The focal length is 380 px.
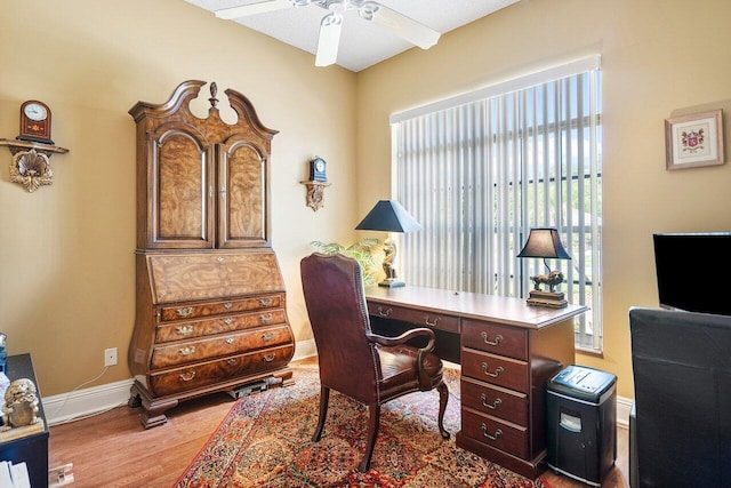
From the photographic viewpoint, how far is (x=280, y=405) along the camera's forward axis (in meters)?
2.73

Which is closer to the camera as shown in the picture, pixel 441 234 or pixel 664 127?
pixel 664 127

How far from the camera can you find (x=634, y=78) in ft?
8.09

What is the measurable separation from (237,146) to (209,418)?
1989 mm

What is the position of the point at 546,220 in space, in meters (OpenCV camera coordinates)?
(1.37, -0.18, 2.90)

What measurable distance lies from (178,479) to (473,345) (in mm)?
1652

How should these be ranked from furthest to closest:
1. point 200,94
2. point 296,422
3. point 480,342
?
point 200,94 > point 296,422 > point 480,342

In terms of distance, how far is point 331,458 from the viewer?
207 cm

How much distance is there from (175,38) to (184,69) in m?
0.23

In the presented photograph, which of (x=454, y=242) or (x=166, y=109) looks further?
(x=454, y=242)

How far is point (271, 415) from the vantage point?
2.57m

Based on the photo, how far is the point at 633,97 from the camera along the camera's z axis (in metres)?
2.48

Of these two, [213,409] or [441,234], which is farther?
[441,234]

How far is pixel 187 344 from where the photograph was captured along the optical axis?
8.42ft

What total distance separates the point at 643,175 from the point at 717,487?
186 centimetres

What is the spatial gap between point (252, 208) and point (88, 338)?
1.46m

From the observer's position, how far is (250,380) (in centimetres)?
288

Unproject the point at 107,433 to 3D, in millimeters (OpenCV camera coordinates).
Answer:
(-1589, 1169, 2363)

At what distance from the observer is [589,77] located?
8.79ft

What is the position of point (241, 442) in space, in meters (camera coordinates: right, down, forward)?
(-0.72, 1.16, 2.23)

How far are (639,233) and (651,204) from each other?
20cm

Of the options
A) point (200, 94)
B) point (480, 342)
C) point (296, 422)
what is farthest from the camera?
point (200, 94)

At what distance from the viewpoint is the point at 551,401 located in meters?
1.95
